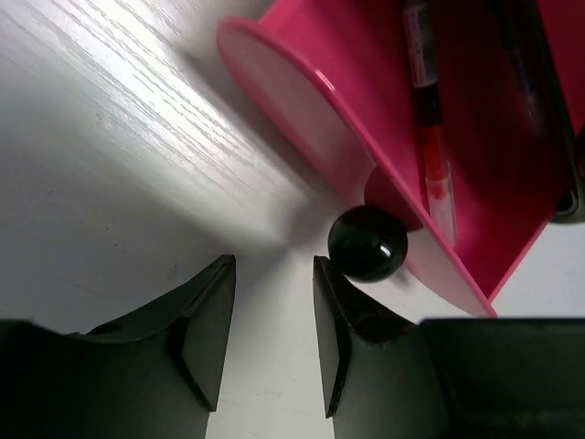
Input: The spot at (207, 220) vs the spot at (51, 224), which is nearer the lens?
Output: spot at (51, 224)
Input: Estimate how far from the lens the spot at (447, 180) is. Give it in mm. Just the number.
Output: 171
Input: Give me the range from the camera to the spot at (91, 416). Give it in mm. Just the number.
Output: 49
Input: At what distance from the camera does the spot at (55, 323) appear, in mm? Just the number.
Output: 126
Input: Compute the depth of the spot at (491, 151) in camera coordinates. Give it in mm. Just the number.
Output: 187
Input: Give me the range from the camera to the spot at (219, 180). Give it in mm. Just the number.
Output: 141
